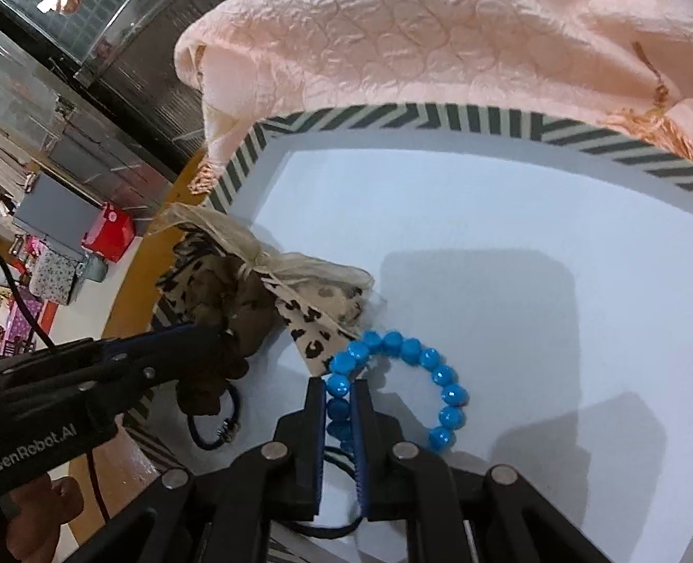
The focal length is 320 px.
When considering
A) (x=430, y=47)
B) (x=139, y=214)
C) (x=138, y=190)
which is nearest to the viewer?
(x=430, y=47)

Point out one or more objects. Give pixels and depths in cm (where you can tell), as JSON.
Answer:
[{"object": "tray floor", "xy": [556, 314], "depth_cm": 11.7}, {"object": "blue bead bracelet", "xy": [444, 393]}, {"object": "bow", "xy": [316, 314], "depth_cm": 14.2}]

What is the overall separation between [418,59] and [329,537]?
29.7 cm

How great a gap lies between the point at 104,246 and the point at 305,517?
8.845ft

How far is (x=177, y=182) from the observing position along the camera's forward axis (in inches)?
12.41

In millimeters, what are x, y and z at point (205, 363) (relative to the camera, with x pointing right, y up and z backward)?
(-67, -38, -138)

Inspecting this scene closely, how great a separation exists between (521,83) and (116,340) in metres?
0.29

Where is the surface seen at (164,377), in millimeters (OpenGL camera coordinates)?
(-76, -39, -115)

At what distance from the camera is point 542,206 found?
0.14 metres

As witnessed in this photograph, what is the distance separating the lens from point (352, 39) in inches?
7.37

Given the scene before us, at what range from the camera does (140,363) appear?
10.3 cm

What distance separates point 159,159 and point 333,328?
50.90 inches

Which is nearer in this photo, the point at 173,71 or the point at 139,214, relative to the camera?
the point at 173,71

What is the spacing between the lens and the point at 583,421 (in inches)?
3.74

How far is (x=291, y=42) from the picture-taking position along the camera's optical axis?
21.0 cm

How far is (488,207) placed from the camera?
14.9 centimetres

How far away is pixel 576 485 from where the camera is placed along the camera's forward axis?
8.5 cm

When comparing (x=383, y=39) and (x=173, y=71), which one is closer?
(x=383, y=39)
